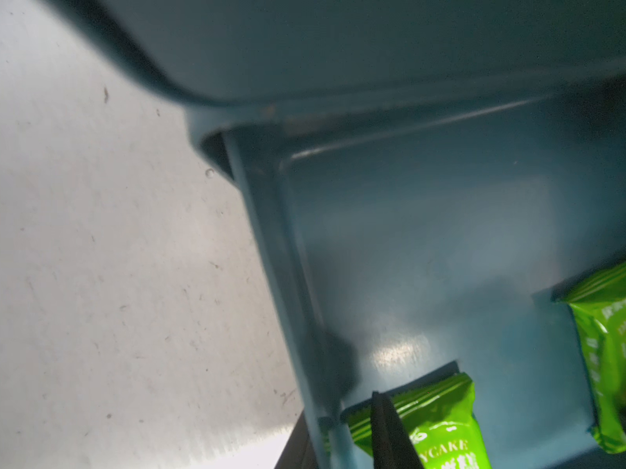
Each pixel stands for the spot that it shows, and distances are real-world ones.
The estimated distance from the point at (12, 245) to the point at (79, 434) is 7 cm.
The camera sees the point at (51, 218) at a depth of 11 cm.
The 3D distance between the point at (51, 218) and the point at (425, 374) comes to 17 cm.
